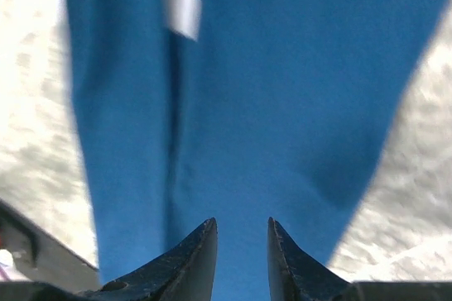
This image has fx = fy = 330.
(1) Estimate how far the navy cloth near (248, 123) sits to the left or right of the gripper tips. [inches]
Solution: 0.1 right
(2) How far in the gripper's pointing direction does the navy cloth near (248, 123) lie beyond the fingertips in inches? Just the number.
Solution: 2.4
